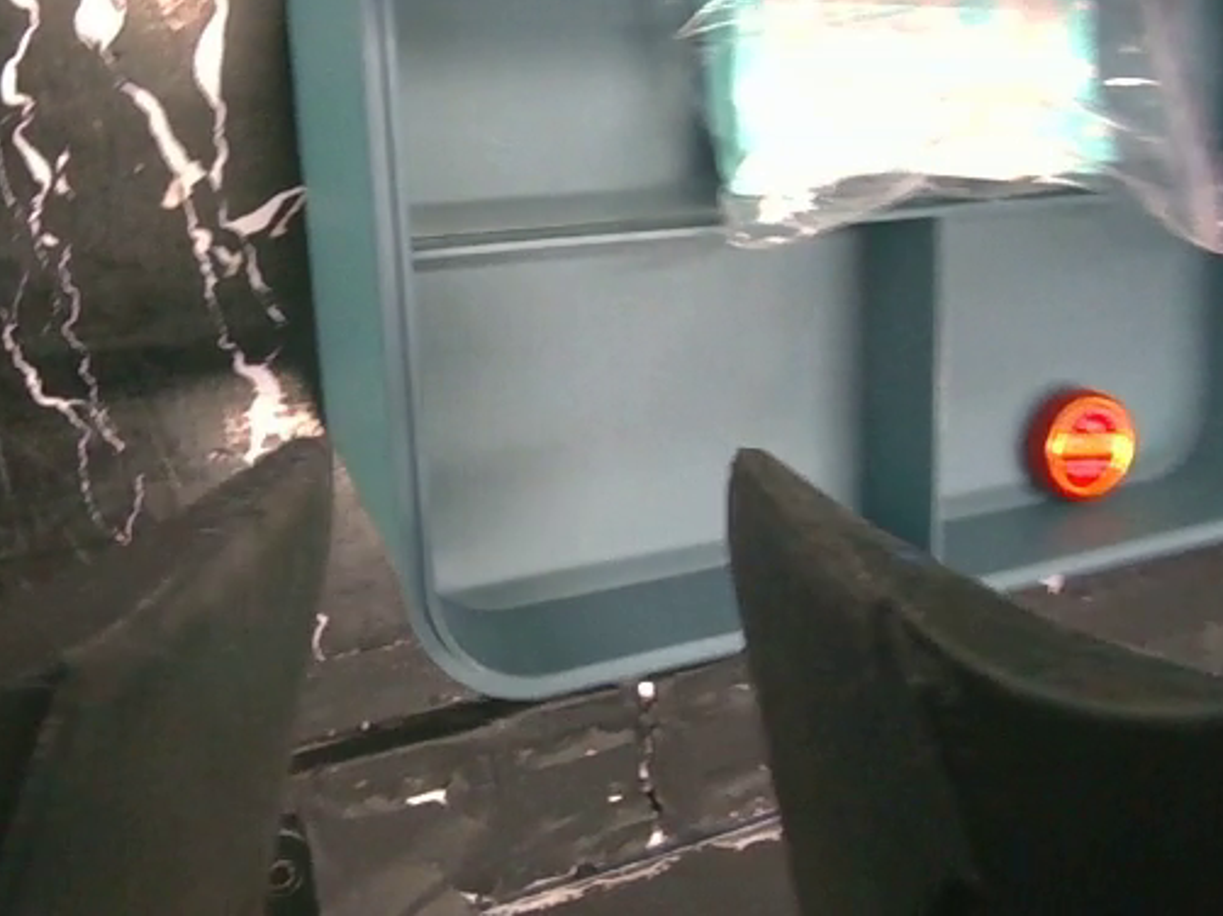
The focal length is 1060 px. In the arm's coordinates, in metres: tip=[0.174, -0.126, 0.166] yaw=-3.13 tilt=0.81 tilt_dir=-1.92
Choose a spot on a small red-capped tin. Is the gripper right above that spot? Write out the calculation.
Small red-capped tin: at (1080, 439)
Spot straight below the gripper: (437, 404)
Error right in the image: about 0.148 m
Error up in the image: about -0.017 m
Image right, in the arm's axes = (cos(yaw), sin(yaw)) = (cos(-3.13), sin(-3.13)) = (-1.000, -0.012)
Image up, in the arm's axes = (-sin(yaw), cos(yaw)) = (0.012, -1.000)
Move = error right * image right + error up * image up = 0.148 * (-1.000, -0.012) + (-0.017) * (0.012, -1.000) = (-0.148, 0.015) m
Goal = tip + move = (0.174, -0.126) + (-0.148, 0.015) = (0.026, -0.111) m
Distance to move = sqrt((-0.148)^2 + 0.015^2) = 0.149 m
Lined up (within 0.02 m)? 0.149 >= 0.02, so no
